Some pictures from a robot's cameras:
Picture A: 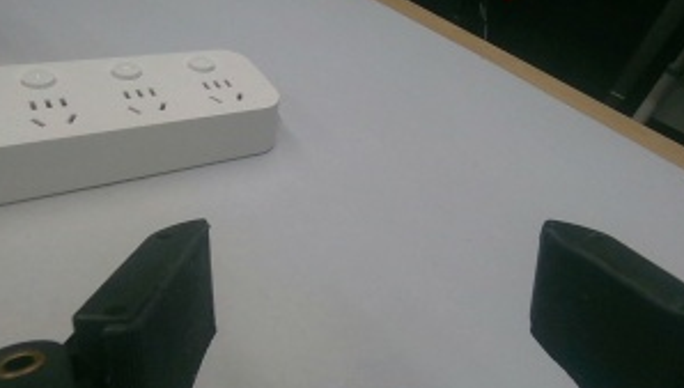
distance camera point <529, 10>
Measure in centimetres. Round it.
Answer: 174 centimeters.
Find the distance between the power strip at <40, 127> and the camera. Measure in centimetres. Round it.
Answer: 22 centimeters.
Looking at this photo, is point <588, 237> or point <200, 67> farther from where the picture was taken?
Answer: Point <200, 67>.
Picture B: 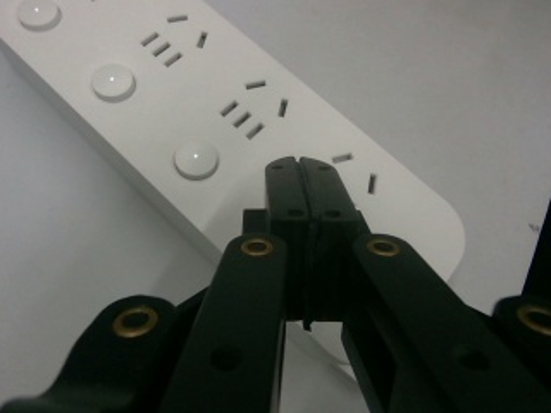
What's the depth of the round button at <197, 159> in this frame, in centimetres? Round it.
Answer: 13 centimeters.
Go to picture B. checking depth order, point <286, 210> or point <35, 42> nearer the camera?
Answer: Point <286, 210>.
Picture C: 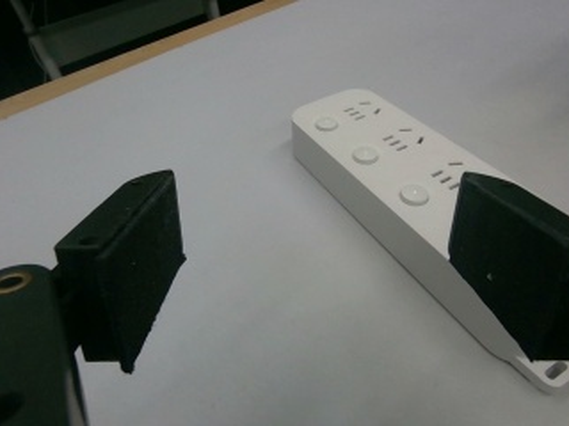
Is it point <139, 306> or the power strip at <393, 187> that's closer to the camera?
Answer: Point <139, 306>.
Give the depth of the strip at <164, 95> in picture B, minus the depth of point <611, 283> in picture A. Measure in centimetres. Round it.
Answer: 5 centimeters.
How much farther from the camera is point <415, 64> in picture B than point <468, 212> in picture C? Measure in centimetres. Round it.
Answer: 9 centimeters.
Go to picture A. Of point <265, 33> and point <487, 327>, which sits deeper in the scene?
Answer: Point <265, 33>.
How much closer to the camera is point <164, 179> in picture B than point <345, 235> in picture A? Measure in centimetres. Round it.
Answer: 13 centimeters.
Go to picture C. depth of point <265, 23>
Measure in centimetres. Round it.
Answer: 50 centimeters.
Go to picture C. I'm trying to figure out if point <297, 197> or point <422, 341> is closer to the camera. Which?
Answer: Point <422, 341>.
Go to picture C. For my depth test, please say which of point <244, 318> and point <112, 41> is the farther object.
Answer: Point <112, 41>.
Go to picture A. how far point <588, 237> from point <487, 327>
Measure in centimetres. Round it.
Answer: 15 centimeters.
